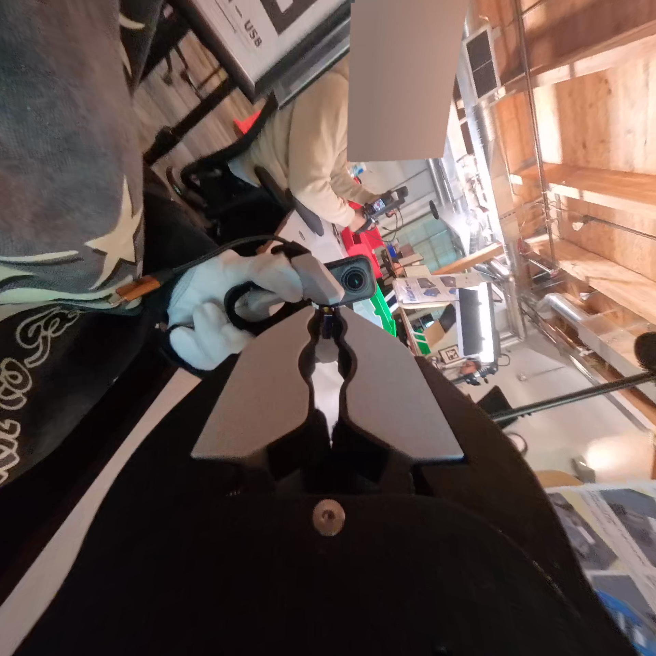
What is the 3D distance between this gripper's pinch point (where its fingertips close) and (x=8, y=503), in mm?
205

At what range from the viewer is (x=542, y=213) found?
474.1 cm

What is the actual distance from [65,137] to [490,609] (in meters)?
0.15

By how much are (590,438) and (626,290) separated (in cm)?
217.1

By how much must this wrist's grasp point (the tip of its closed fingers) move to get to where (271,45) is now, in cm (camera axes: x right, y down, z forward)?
(-8.6, -41.9, 27.3)

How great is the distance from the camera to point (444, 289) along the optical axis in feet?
4.51

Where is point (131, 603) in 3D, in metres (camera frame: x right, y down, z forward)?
(-0.029, 0.040, 0.040)

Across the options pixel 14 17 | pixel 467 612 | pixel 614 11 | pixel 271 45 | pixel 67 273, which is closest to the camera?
pixel 467 612

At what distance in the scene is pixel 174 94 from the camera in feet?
6.32

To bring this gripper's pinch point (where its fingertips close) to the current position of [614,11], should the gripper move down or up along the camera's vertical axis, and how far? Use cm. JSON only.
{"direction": "up", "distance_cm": 282.3}

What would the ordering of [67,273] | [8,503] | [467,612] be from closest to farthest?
1. [467,612]
2. [67,273]
3. [8,503]

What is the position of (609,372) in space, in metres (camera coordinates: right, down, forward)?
(3.946, 0.620, 3.856)

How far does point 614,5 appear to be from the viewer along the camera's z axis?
8.011ft

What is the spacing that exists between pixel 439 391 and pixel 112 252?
155 mm

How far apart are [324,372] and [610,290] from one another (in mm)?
4644

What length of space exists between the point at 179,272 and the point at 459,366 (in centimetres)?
405.8

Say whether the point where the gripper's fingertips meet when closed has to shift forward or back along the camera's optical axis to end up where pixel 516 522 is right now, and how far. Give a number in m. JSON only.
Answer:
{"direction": "back", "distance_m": 0.092}

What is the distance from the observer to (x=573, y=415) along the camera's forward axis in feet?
14.11

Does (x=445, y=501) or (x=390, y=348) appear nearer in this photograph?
(x=445, y=501)

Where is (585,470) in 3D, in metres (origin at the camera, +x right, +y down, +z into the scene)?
(3.827, 2.116, 4.092)

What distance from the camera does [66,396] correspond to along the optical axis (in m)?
0.17

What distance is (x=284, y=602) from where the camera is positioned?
0.04m

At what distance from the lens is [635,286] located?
3328mm

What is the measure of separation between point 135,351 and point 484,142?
17.210 feet

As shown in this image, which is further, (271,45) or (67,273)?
(271,45)

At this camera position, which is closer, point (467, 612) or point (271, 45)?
point (467, 612)

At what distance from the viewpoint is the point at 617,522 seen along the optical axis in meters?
0.50
